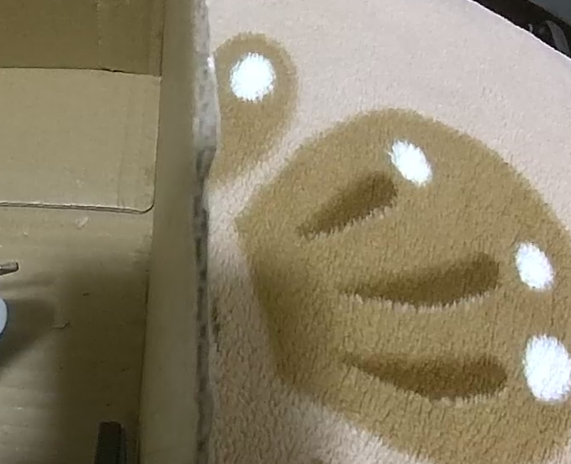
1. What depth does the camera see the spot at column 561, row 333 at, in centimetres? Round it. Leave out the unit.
21
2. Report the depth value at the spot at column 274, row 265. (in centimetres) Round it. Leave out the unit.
19
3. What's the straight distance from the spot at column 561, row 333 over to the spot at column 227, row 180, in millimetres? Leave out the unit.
161
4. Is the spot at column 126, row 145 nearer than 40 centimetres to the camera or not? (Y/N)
Y.
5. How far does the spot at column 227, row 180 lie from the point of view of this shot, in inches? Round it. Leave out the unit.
8
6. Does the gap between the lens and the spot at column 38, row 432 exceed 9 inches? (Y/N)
N.
